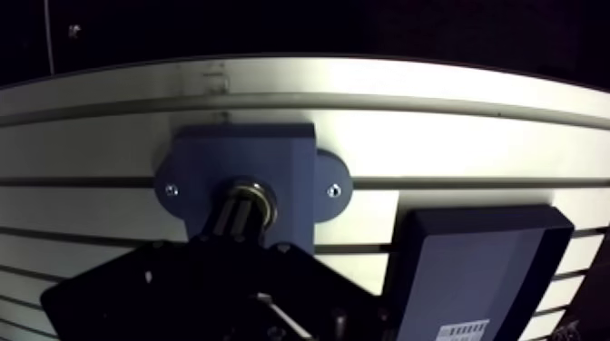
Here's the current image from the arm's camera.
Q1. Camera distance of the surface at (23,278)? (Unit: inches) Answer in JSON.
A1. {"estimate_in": 10.1}

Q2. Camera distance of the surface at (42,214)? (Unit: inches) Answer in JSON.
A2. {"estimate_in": 8.6}

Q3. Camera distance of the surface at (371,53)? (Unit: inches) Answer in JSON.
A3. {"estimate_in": 7.0}

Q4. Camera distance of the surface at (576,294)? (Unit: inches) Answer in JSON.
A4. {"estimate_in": 10.6}

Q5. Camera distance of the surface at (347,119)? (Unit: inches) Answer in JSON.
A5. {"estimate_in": 7.5}

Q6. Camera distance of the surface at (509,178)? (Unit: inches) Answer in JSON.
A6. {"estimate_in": 8.3}

